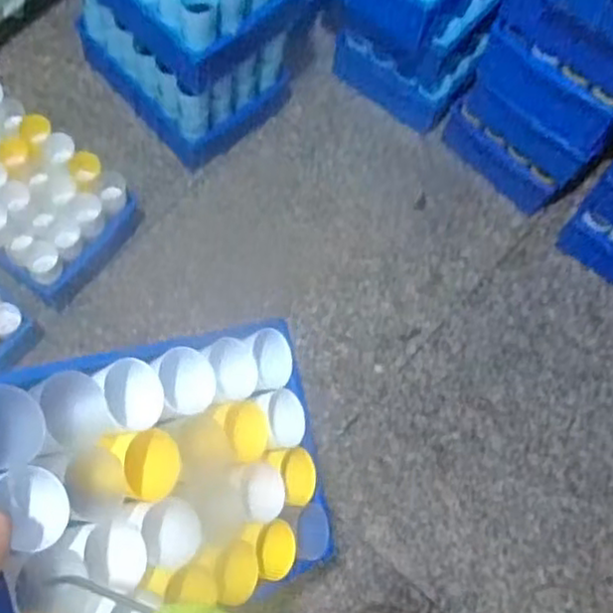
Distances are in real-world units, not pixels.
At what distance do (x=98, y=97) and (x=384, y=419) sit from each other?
3.229 feet

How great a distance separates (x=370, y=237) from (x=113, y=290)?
0.555m

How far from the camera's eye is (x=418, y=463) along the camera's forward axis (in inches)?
53.28

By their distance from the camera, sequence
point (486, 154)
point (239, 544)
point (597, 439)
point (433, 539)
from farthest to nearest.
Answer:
point (486, 154) → point (597, 439) → point (433, 539) → point (239, 544)

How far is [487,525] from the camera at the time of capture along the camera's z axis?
1.316 metres

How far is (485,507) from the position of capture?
133.0 cm

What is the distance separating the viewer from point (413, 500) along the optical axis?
4.344ft

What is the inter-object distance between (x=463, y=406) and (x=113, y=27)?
3.425 ft

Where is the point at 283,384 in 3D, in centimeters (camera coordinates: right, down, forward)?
(-2.5, 8.6, 73.8)

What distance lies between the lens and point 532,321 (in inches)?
60.17

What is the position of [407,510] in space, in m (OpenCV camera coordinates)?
(0.192, 0.392, 1.315)

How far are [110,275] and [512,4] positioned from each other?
88.6 cm

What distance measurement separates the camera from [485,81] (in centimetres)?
154.8

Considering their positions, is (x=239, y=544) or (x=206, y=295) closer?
(x=239, y=544)

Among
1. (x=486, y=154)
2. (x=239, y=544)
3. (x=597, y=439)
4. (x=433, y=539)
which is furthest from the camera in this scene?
(x=486, y=154)

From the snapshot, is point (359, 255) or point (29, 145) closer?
point (29, 145)

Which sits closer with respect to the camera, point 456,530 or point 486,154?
point 456,530

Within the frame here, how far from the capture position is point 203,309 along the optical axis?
1.457 m

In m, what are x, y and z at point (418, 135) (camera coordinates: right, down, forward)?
(0.233, -0.350, 1.706)

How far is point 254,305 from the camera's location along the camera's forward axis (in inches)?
57.48

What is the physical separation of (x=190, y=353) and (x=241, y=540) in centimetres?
18.9

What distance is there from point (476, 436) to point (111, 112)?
106.7cm

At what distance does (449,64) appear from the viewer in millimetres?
1672
